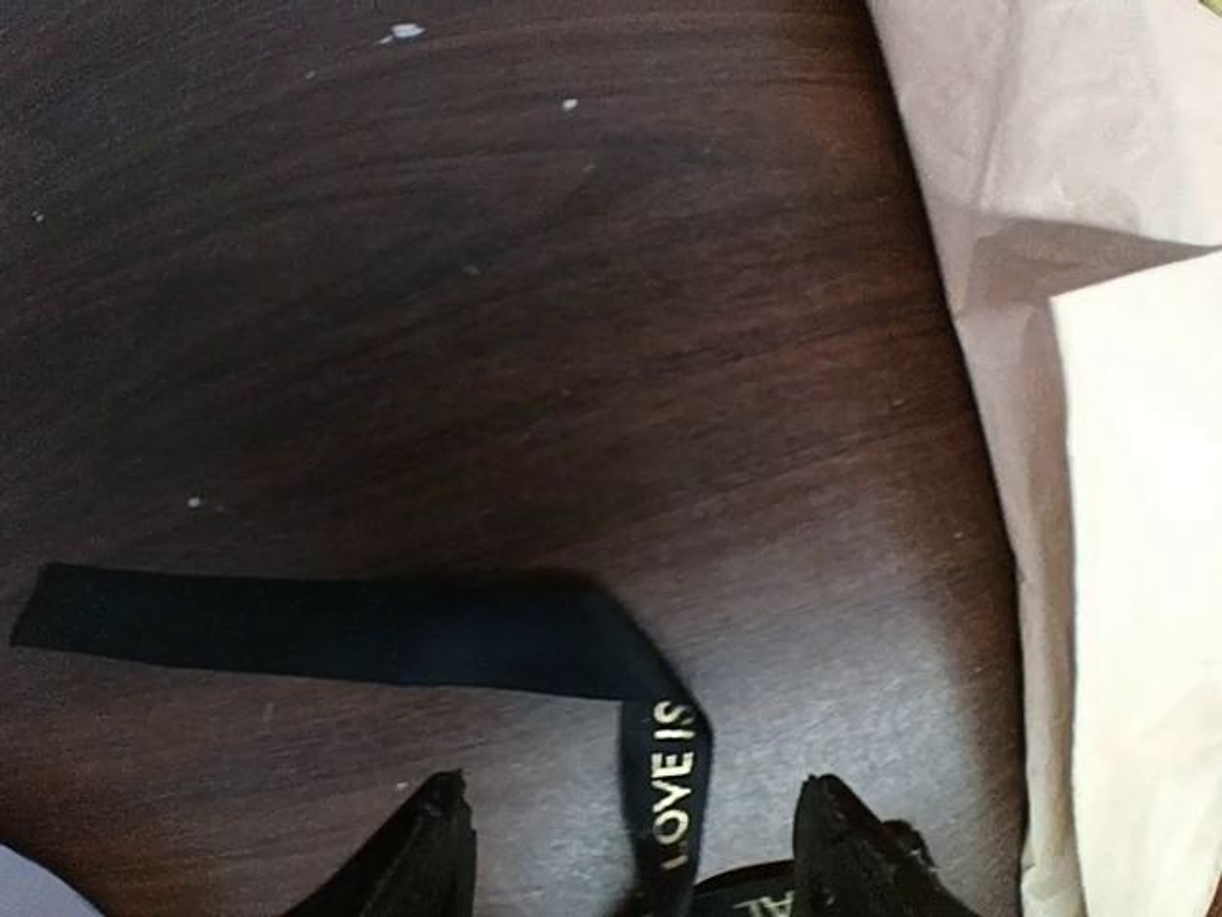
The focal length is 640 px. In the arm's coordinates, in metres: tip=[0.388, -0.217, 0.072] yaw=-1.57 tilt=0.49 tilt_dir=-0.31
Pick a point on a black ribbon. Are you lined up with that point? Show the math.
Black ribbon: pixel (545, 639)
Where the gripper would land: (593, 699)
Offset right in the picture ≈ -0.011 m
Offset up in the picture ≈ 0.016 m
Picture right, in the arm's axes = (cos(yaw), sin(yaw)) = (cos(-1.57), sin(-1.57)) = (0.001, -1.000)
Picture up, in the arm's axes = (-sin(yaw), cos(yaw)) = (1.000, 0.001)
Move = offset right × picture right + offset up × picture up = -0.011 × (0.001, -1.000) + 0.016 × (1.000, 0.001) = (0.016, 0.011) m
New position = tip + move = (0.388, -0.217) + (0.016, 0.011) = (0.404, -0.206) m
Distance to move = √(0.016² + 0.011²) = 0.019 m
Lined up (within 0.02 m)? 0.019 < 0.02, so yes
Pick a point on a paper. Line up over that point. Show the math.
Paper: pixel (1062, 119)
Where the gripper would land: (593, 699)
Offset right in the picture ≈ 0.107 m
Offset up in the picture ≈ 0.142 m
Picture right, in the arm's axes = (cos(yaw), sin(yaw)) = (cos(-1.57), sin(-1.57)) = (0.001, -1.000)
Picture up, in the arm's axes = (-sin(yaw), cos(yaw)) = (1.000, 0.001)
Move = offset right × picture right + offset up × picture up = 0.107 × (0.001, -1.000) + 0.142 × (1.000, 0.001) = (0.142, -0.107) m
New position = tip + move = (0.388, -0.217) + (0.142, -0.107) = (0.530, -0.324) m
Distance to move = √(0.142² + (-0.107)²) = 0.178 m
Lined up already (within 0.02 m)? 0.178 ≥ 0.02, so no
